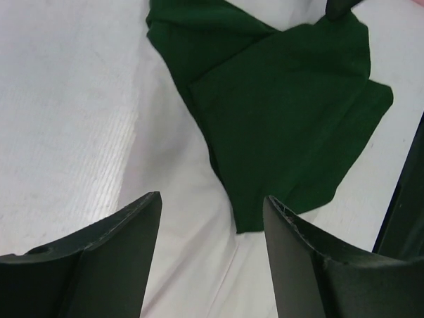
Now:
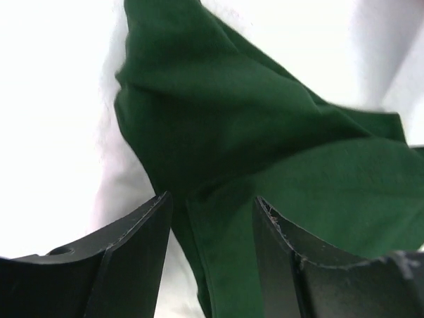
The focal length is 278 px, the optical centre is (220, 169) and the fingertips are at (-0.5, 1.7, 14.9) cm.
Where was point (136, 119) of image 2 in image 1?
[161, 37]
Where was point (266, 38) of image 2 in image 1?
out of view
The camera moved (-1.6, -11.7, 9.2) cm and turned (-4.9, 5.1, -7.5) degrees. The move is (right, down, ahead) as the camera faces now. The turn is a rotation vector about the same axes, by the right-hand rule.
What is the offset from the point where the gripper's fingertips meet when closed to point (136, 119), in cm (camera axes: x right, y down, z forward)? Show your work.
Match in image 1: (161, 37)
Lens distortion: small
With the camera's turn undone = (161, 37) rotated by (4.9, -5.1, 7.5) degrees = (152, -5)
Disparity in y = -5 - 119 = -124 px
Pixels from centre = -5 - 169 = -174 px
Depth = (focal length * move down - pixels from centre * move ahead) / disparity = (278 * (-11.7) - (-174) * 9.2) / (-124) = (-3252.6 - (-1600.8)) / (-124) = -1651.8 / (-124) = 13.3 cm
Right of the camera = (x - centre x) * depth / focal length = (136 - 220) * 13.3 / 278 = -4.0 cm
Down from the camera = (y - centre y) * depth / focal length = (119 - 169) * 13.3 / 278 = -2.4 cm
Offset = (right, down, depth) - fingertips = (-4.0, -2.4, 13.3) - (-0.5, 1.7, 14.9) = (-3.5, -4.1, -1.6) cm
Between the fingers? no
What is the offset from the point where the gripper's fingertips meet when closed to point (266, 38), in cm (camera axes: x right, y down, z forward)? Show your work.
Match in image 1: out of view, so can't triangulate
Depth by eye ≈ 17.0 cm
Right of the camera = (x - centre x) * depth / focal length = (266 - 220) * 17.0 / 278 = 2.8 cm
Down from the camera = (y - centre y) * depth / focal length = (38 - 169) * 17.0 / 278 = -8.0 cm
Offset = (right, down, depth) - fingertips = (2.8, -8.0, 17.0) - (-0.5, 1.7, 14.9) = (3.3, -9.7, 2.1) cm
Between the fingers? no
